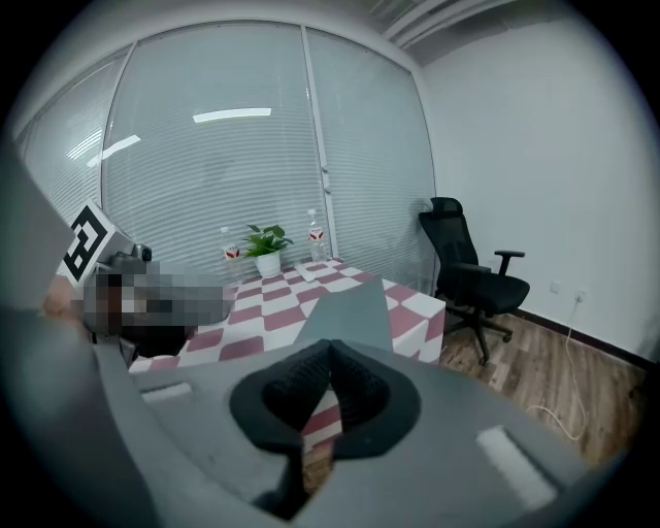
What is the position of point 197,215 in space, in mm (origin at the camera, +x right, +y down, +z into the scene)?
(-558, -202, 522)

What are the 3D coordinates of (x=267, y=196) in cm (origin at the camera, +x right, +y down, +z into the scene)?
(-28.4, -30.1, 64.4)

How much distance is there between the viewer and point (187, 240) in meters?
0.52

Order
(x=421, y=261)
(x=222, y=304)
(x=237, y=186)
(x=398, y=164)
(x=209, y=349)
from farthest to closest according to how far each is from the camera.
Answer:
(x=421, y=261) > (x=398, y=164) > (x=237, y=186) > (x=209, y=349) > (x=222, y=304)

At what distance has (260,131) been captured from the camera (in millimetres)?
551

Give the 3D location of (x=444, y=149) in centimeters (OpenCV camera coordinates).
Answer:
(101.9, -101.8, 101.8)

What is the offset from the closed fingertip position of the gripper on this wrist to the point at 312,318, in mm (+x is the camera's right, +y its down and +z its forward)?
(-26, 51, 178)

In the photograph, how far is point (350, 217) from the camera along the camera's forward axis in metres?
0.85

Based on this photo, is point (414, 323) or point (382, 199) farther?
point (382, 199)

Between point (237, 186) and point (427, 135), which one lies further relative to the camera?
point (427, 135)

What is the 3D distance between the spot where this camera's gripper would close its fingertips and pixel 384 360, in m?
0.05

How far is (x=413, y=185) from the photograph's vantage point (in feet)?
3.49

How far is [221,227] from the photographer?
0.58 m

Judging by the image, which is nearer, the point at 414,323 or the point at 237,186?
the point at 414,323

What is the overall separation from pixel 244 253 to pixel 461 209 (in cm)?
161.2

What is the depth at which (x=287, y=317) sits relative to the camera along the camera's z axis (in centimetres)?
32.3

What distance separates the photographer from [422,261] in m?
1.31

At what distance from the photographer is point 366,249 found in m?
0.96

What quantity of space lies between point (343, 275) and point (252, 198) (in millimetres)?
519

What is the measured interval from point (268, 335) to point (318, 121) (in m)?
0.94

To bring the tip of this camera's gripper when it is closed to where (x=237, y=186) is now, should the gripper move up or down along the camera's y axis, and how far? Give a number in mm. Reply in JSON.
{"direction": "up", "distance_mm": 385}

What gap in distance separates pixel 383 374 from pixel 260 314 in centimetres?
35.1

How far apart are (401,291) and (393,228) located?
0.80m

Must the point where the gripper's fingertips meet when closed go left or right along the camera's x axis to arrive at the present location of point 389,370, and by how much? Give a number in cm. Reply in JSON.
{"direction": "right", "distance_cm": 3.5}

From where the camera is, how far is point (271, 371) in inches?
2.39

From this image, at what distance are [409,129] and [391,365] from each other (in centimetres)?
155.2

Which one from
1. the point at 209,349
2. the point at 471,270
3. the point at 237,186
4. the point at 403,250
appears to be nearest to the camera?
the point at 209,349
